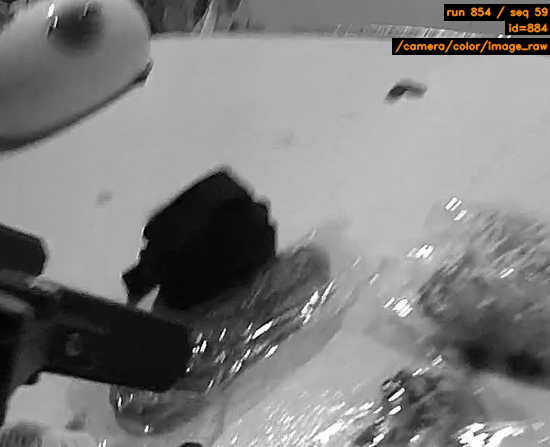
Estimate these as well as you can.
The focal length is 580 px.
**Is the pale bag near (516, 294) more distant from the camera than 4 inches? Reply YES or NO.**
YES.

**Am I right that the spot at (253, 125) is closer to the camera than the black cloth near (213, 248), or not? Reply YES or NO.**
NO.

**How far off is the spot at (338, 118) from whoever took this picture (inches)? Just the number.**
16.0

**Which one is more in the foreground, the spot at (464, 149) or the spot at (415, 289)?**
spot at (415, 289)

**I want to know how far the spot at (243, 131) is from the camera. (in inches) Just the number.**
16.2

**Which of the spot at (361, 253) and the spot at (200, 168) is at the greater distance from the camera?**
spot at (200, 168)

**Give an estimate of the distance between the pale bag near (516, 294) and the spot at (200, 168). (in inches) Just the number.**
9.0

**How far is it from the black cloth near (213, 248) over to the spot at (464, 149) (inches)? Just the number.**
7.1

